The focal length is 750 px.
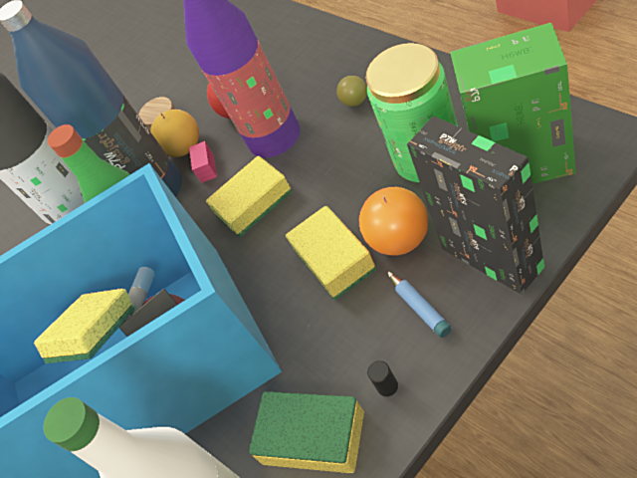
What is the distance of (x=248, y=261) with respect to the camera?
2.942 feet

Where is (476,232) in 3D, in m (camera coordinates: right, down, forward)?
(0.152, -0.006, 0.720)

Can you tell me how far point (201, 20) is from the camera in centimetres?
82.4

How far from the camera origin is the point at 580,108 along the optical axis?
2.846 ft

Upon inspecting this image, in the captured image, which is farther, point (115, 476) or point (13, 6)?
point (13, 6)

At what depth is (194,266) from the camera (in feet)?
2.262

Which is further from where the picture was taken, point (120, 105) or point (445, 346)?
point (120, 105)

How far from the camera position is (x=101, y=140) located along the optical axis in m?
0.884

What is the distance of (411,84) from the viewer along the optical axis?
766 mm

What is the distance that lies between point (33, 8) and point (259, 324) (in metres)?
0.919

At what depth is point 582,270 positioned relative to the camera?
5.262 ft

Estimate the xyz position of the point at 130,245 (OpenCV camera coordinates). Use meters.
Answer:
(-0.212, 0.007, 0.841)

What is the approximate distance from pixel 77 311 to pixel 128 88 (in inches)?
20.54

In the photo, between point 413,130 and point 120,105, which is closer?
point 413,130

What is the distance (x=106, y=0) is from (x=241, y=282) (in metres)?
0.730

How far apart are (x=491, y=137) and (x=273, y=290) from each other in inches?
11.69

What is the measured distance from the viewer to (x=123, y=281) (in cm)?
87.3

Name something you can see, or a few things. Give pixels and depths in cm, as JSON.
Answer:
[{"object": "block", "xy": [203, 161], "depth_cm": 98.0}, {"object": "bottle", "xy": [83, 96], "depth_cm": 83.7}, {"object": "sponge", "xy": [308, 431], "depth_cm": 70.8}]
